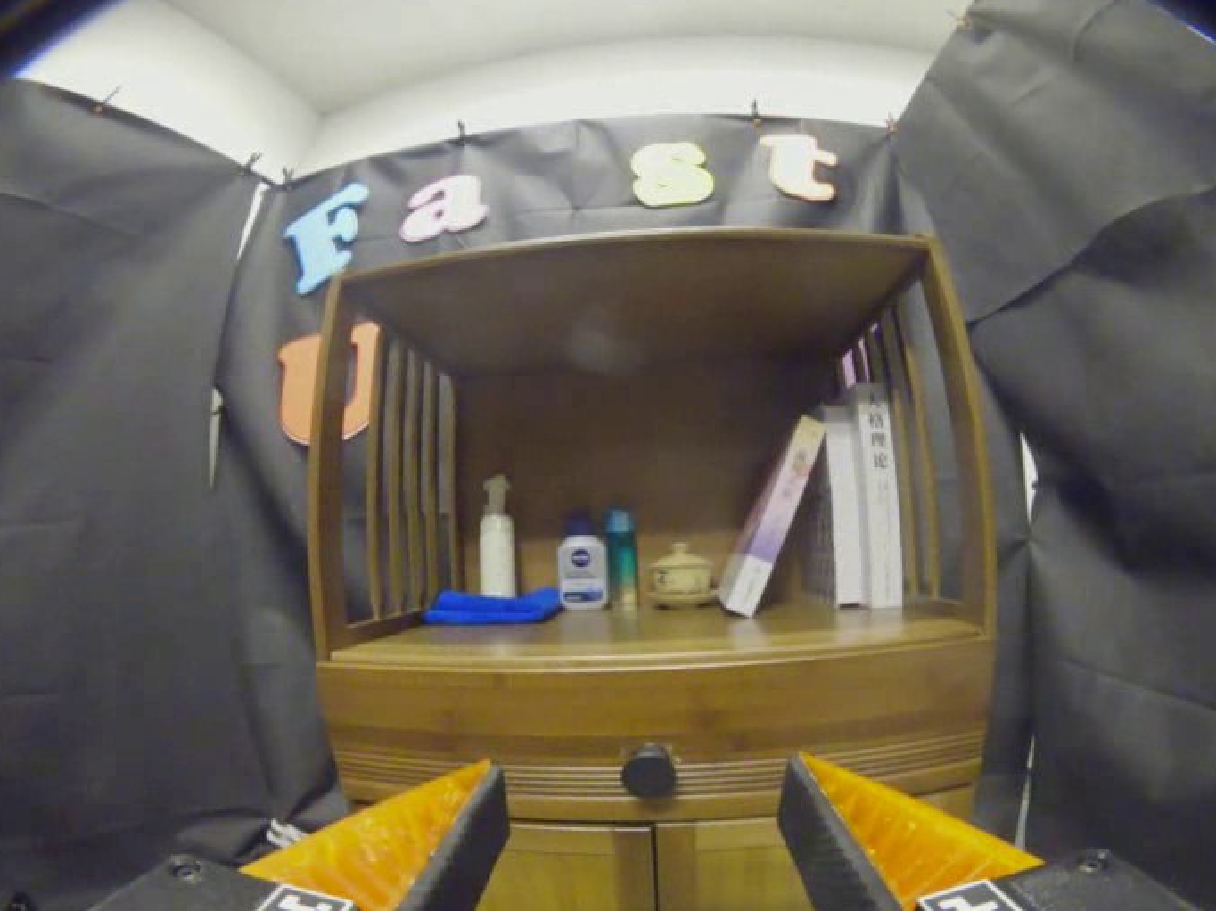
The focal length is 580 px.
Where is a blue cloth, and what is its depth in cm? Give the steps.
Pixel: (459, 610)
Edge pixels: (428, 609), (560, 604)
Apparent span = √((560 - 428)² + (609 - 604)²) = 132 px
Real span ≈ 15.3 cm
Distance = focal length × real span / apparent span = 580 × 15.3 / 132 = 67.2 cm
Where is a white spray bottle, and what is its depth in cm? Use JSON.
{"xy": [498, 539], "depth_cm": 72.1}
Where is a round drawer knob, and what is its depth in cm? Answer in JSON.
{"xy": [649, 771], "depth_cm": 35.5}
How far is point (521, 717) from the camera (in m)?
0.403
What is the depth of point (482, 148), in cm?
127.6
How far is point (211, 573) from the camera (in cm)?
102.3
